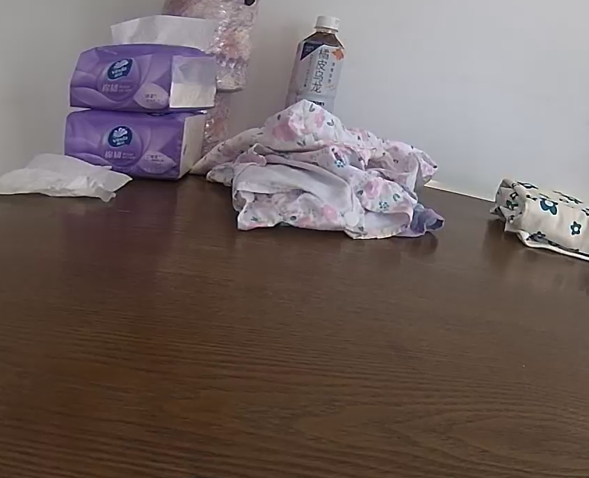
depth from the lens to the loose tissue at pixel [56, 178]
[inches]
18.8 in.
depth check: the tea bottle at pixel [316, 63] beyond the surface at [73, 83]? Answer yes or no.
Yes.
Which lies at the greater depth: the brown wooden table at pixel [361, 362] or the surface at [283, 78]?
The surface at [283, 78].
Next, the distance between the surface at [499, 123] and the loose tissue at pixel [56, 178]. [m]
0.591 m.
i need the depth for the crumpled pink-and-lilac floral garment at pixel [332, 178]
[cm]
45.8 cm.
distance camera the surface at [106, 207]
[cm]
43.8 cm.
